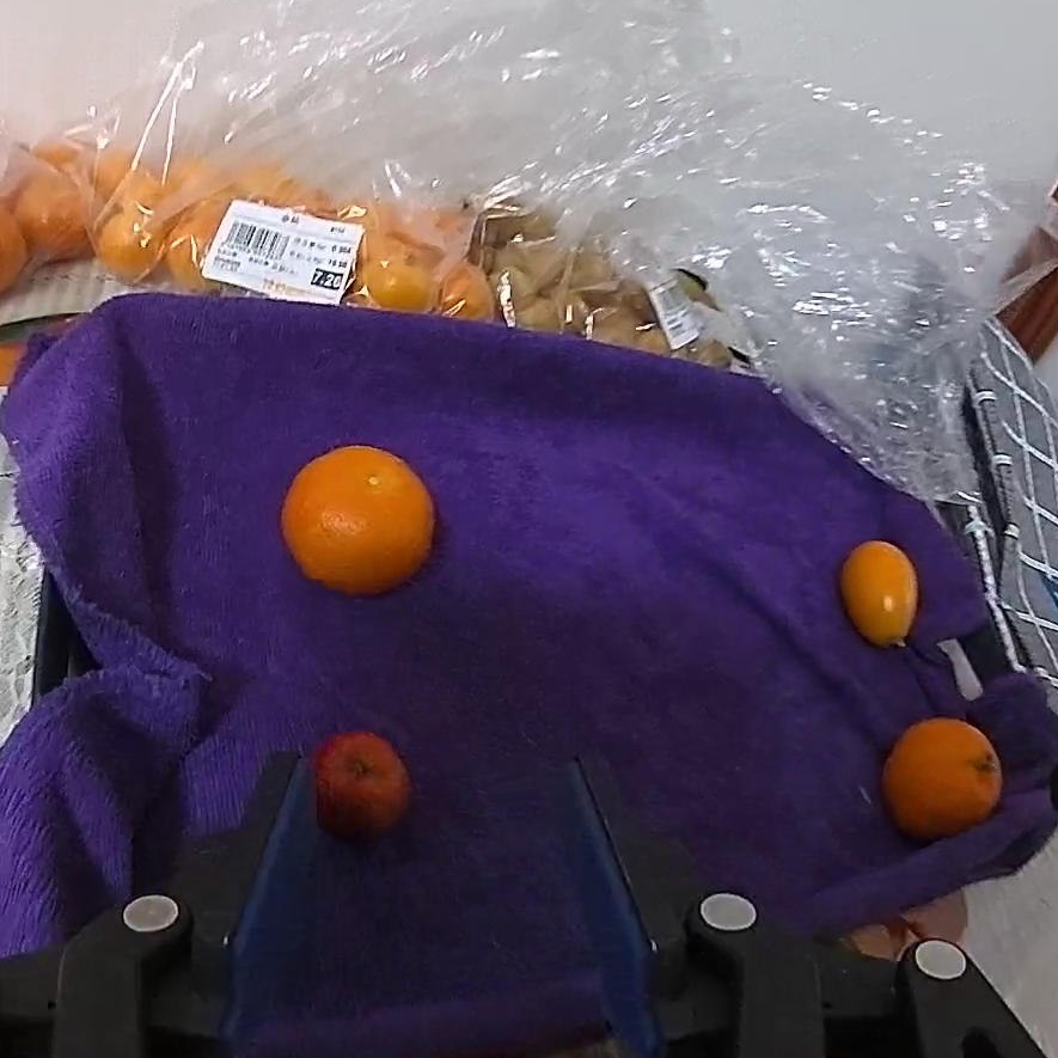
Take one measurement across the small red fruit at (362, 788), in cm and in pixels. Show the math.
True size ≈ 2.2 cm
Endpoints: (354, 731), (369, 832)
Size in pixels = sqrt((369 - 354)^2 + (832 - 731)^2) = 102 px
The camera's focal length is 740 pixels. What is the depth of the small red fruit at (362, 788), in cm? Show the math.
Depth = focal length * true size / size in pixels = 740 * 2.2 / 102 = 16.0 cm
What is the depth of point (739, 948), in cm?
6.9
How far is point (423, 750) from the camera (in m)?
0.177
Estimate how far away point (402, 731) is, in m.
0.179
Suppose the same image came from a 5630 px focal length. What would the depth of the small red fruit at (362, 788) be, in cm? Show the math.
Depth = focal length * true size / size in pixels = 5630 * 2.2 / 102 = 121.4 cm
